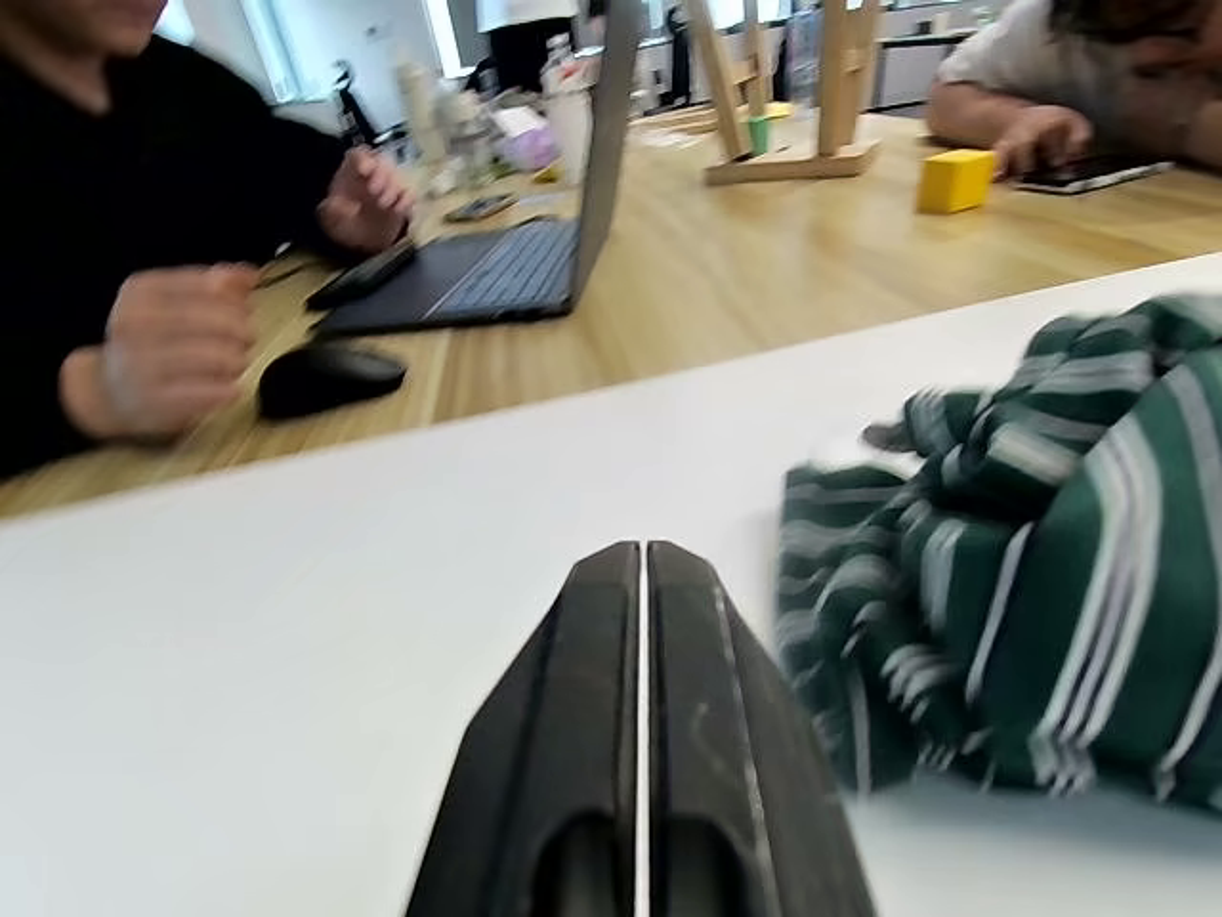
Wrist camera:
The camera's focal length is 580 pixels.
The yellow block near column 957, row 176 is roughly 2.3 inches across.
